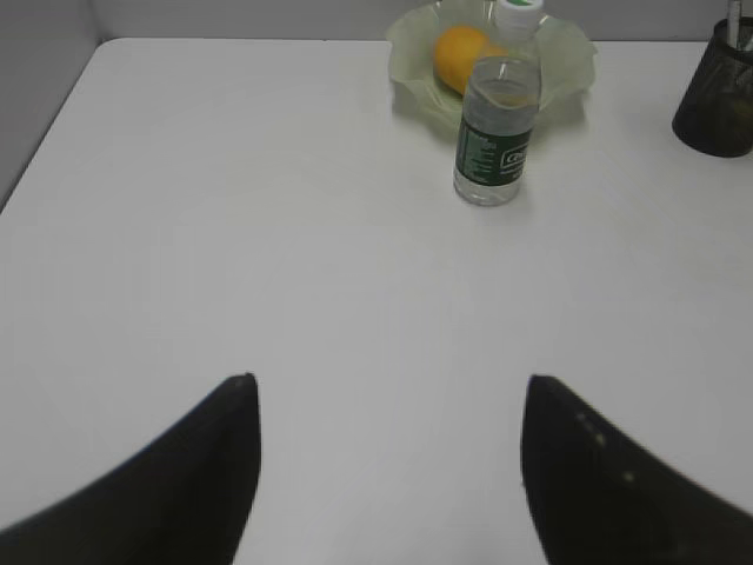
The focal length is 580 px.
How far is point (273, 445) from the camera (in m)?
0.361
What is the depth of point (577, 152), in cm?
56.0
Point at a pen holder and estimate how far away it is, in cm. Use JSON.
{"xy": [712, 120], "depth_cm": 54.1}
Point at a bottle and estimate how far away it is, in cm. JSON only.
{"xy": [502, 91], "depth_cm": 43.2}
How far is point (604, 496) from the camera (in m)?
0.081
